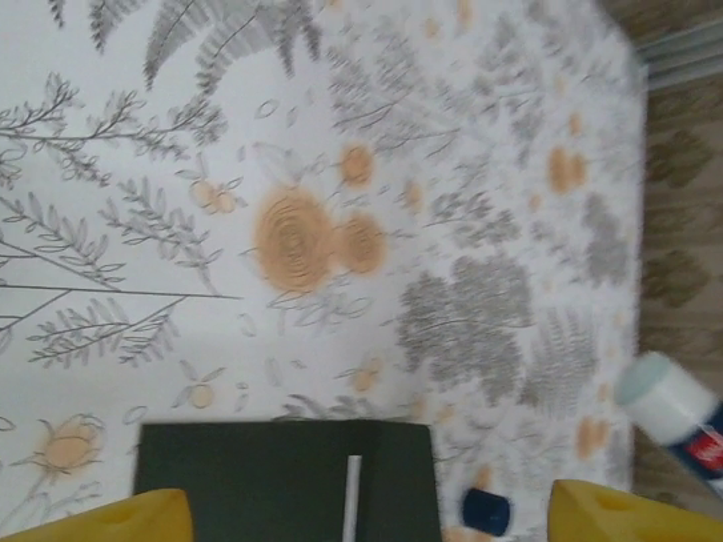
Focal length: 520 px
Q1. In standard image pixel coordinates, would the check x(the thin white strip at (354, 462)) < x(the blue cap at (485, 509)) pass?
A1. yes

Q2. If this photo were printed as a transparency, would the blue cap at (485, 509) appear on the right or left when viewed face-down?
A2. left

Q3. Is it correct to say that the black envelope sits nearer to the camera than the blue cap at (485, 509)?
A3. yes

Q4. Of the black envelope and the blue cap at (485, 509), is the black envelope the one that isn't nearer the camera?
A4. no

